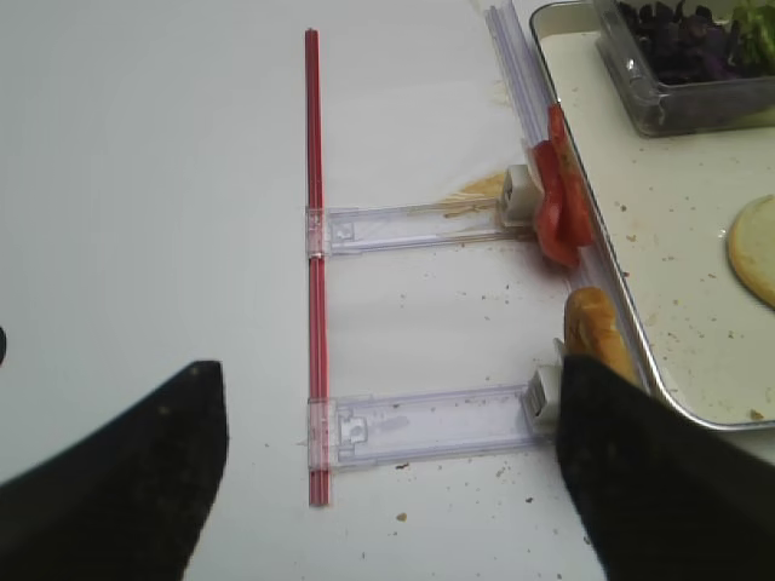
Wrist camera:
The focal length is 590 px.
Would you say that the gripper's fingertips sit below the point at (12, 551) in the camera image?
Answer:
no
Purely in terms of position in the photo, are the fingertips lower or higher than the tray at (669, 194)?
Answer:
lower
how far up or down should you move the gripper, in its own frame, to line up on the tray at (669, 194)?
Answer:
down: 34 mm
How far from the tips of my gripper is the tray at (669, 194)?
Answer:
349 mm
